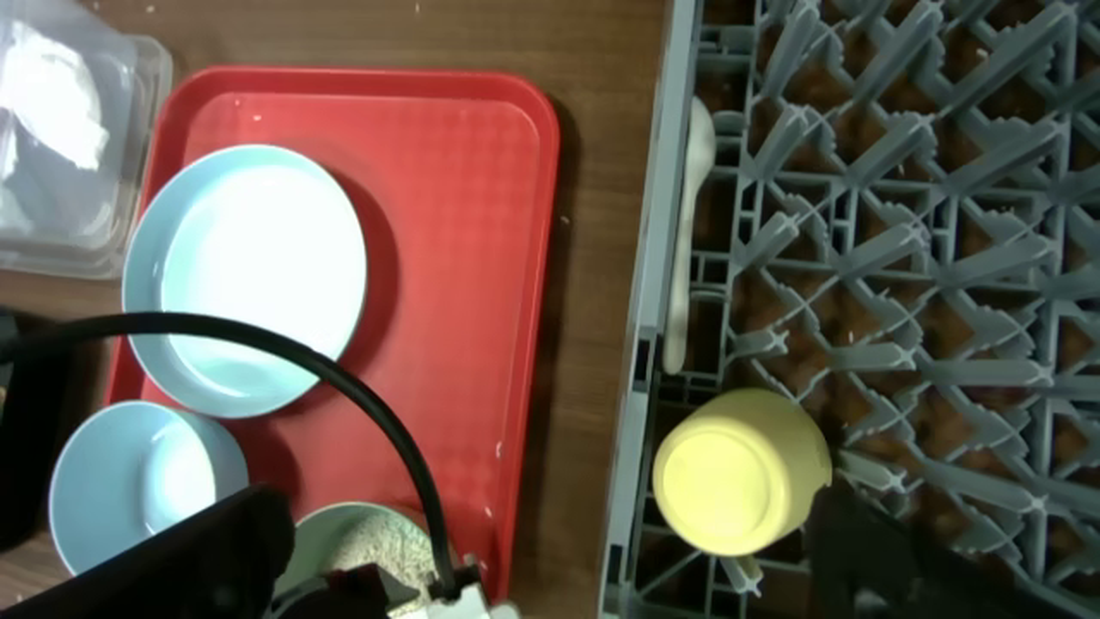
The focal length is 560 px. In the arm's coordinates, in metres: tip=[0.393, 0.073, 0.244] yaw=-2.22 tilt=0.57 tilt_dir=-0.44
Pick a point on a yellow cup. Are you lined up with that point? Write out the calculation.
Yellow cup: at (743, 466)
Where the gripper would land: (600, 417)
Gap right in the picture ≈ 0.062 m
Gap up in the picture ≈ -0.012 m
Picture right, in the arm's axes = (cos(yaw), sin(yaw)) = (cos(-2.22), sin(-2.22)) = (-0.605, -0.797)
Picture up, in the arm's axes = (-sin(yaw), cos(yaw)) = (0.797, -0.605)
Move = gap right × picture right + gap up × picture up = 0.062 × (-0.605, -0.797) + (-0.012) × (0.797, -0.605) = (-0.047, -0.042) m
Target = tip + move = (0.393, 0.073) + (-0.047, -0.042) = (0.346, 0.031) m
Distance to move = √((-0.047)² + (-0.042)²) = 0.063 m
Lined up (within 0.02 m)? 0.063 ≥ 0.02, so no
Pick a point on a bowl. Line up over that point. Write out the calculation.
Bowl: at (150, 463)
Where the gripper would land: (600, 417)
Gap right in the picture ≈ -0.310 m
Gap up in the picture ≈ -0.036 m
Picture right, in the arm's axes = (cos(yaw), sin(yaw)) = (cos(-2.22), sin(-2.22)) = (-0.605, -0.797)
Picture up, in the arm's axes = (-sin(yaw), cos(yaw)) = (0.797, -0.605)
Move = gap right × picture right + gap up × picture up = -0.310 × (-0.605, -0.797) + (-0.036) × (0.797, -0.605) = (0.159, 0.269) m
Target = tip + move = (0.393, 0.073) + (0.159, 0.269) = (0.552, 0.342) m
Distance to move = √(0.159² + 0.269²) = 0.312 m
Already lined up (within 0.02 m)? 0.312 ≥ 0.02, so no
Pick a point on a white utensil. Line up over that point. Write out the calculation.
White utensil: at (678, 353)
Where the gripper would land: (600, 417)
Gap right in the picture ≈ 0.044 m
Gap up in the picture ≈ 0.037 m
Picture right, in the arm's axes = (cos(yaw), sin(yaw)) = (cos(-2.22), sin(-2.22)) = (-0.605, -0.797)
Picture up, in the arm's axes = (-sin(yaw), cos(yaw)) = (0.797, -0.605)
Move = gap right × picture right + gap up × picture up = 0.044 × (-0.605, -0.797) + 0.037 × (0.797, -0.605) = (0.003, -0.057) m
Target = tip + move = (0.393, 0.073) + (0.003, -0.057) = (0.396, 0.016) m
Distance to move = √(0.003² + (-0.057)²) = 0.057 m
Already lined up (within 0.02 m)? 0.057 ≥ 0.02, so no
